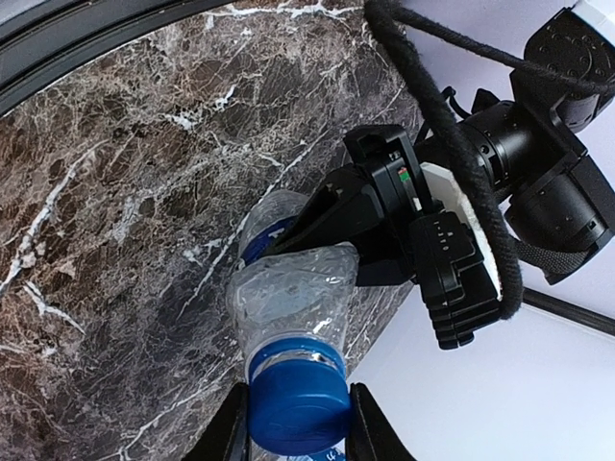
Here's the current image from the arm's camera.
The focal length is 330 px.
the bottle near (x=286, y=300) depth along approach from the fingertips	4.2 centimetres
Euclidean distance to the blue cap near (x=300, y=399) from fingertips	1.6 centimetres
